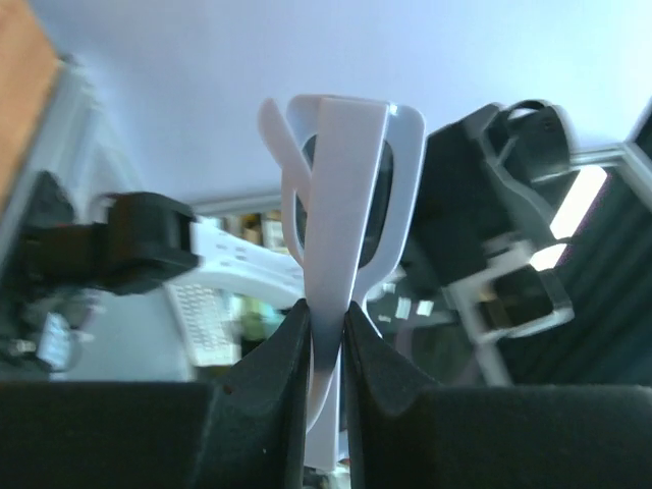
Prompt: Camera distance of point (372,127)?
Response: 107 millimeters

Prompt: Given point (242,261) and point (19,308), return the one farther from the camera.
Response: point (242,261)

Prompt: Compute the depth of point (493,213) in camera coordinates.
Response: 299 millimeters

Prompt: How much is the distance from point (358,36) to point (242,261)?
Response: 364 millimeters

